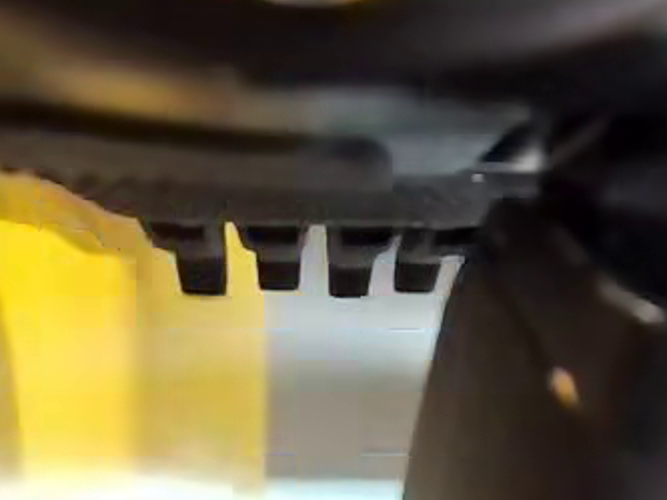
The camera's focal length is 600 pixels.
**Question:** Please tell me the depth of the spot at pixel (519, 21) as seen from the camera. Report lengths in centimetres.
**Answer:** 4.9 centimetres

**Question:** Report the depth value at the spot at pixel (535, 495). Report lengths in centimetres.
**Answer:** 5.0 centimetres

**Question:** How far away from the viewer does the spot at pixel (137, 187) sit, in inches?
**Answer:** 2.7 inches

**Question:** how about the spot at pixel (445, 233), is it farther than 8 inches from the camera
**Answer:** no

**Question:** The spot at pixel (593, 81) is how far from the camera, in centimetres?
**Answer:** 5.3 centimetres

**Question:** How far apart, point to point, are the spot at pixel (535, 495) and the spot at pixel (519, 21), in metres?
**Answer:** 0.039 metres

